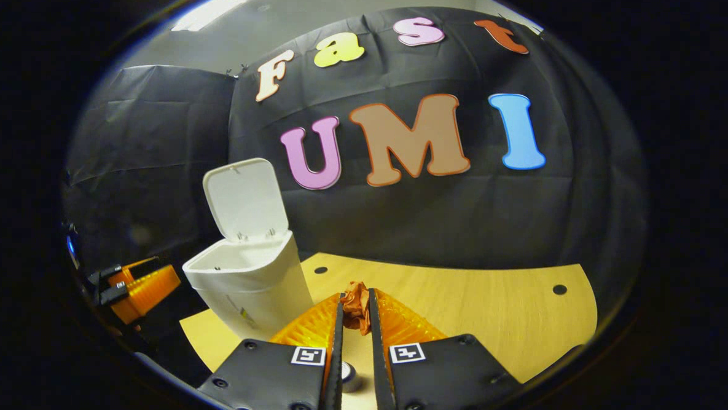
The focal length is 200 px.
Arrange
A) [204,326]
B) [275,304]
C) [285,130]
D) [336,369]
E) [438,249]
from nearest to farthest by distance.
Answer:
[336,369]
[275,304]
[204,326]
[438,249]
[285,130]

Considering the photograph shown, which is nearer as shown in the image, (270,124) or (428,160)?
(428,160)

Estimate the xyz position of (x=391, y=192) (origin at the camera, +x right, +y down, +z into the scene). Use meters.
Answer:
(0.098, -0.053, 0.704)

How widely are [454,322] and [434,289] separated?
6.24 inches

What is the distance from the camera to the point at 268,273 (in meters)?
0.234

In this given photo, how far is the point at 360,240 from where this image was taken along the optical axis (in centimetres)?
80.3

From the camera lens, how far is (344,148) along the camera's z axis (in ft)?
2.408

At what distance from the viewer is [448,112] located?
0.556m

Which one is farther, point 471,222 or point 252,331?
point 471,222

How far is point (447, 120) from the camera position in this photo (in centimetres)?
56.5

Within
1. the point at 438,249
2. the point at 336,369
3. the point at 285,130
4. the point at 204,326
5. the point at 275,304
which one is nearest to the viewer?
the point at 336,369

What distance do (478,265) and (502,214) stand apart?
224mm

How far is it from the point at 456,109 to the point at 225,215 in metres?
0.738

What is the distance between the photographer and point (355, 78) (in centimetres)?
64.7

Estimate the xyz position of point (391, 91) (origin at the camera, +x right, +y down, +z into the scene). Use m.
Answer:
(0.102, -0.458, 0.609)

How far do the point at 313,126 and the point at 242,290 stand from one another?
727 millimetres

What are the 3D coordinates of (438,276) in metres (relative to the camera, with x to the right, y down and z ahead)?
(0.241, 0.249, 0.570)

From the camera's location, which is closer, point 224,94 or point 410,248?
point 410,248

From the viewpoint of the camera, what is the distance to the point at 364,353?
30.5cm

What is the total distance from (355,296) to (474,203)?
0.602 m

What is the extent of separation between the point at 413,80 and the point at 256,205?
0.663m

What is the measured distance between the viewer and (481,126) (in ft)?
1.739

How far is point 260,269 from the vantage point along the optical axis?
22.2 cm
